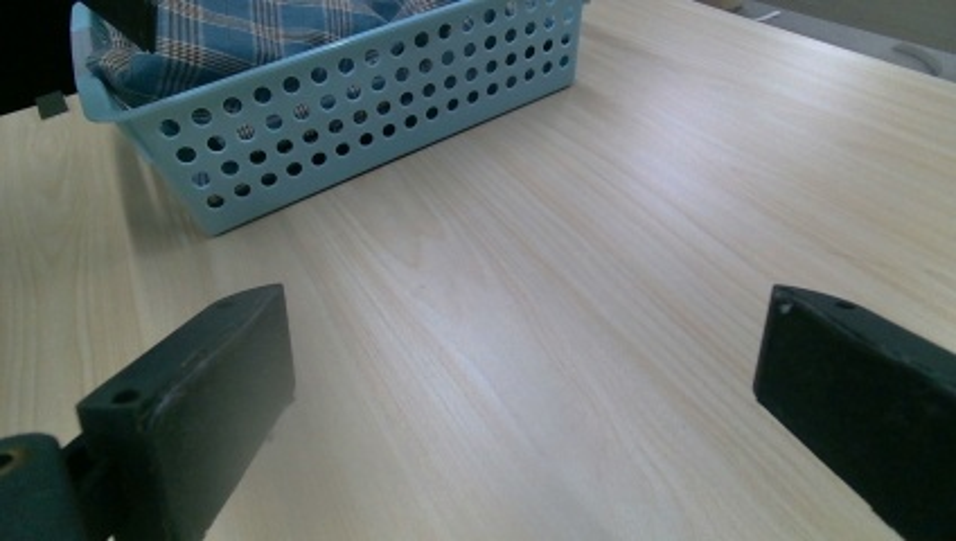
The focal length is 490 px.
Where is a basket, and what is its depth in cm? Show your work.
Pixel: (269, 134)
Edges: (89, 118), (495, 116)
Size in pixels = √((495 - 89)² + (118 - 116)²) = 406 px
Real size ≈ 21.9 cm
Depth = focal length · real size / size in pixels = 490 · 21.9 / 406 = 26.4 cm
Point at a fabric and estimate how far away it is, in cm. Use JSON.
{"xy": [219, 37], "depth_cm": 26.5}
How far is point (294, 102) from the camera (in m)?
0.25
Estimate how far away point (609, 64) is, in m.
0.38
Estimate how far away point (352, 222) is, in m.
0.28
